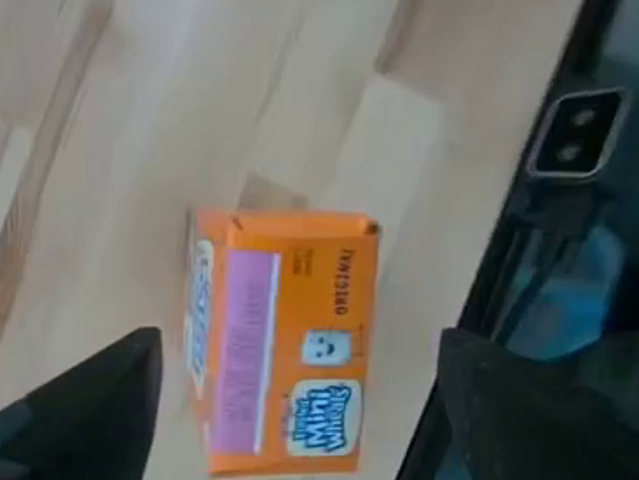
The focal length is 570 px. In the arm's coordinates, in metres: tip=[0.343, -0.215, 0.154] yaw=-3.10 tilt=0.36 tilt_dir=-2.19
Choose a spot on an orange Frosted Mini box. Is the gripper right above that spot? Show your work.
Orange Frosted Mini box: pixel (281, 278)
Going straight down, the gripper lands at: (261, 321)
Offset right in the picture ≈ 0.005 m
Offset up in the picture ≈ 0.012 m
Picture right, in the arm's axes = (cos(yaw), sin(yaw)) = (cos(-3.10), sin(-3.10)) = (-0.999, -0.042)
Picture up, in the arm's axes = (-sin(yaw), cos(yaw)) = (0.042, -0.999)
Move = offset right · picture right + offset up · picture up = 0.005 · (-0.999, -0.042) + 0.012 · (0.042, -0.999) = (-0.004, -0.012) m
Goal = tip + move = (0.343, -0.215) + (-0.004, -0.012) = (0.339, -0.227) m
Length of the move = √((-0.004)² + (-0.012)²) = 0.013 m
Lined up (within 0.02 m)? 0.013 < 0.02, so yes
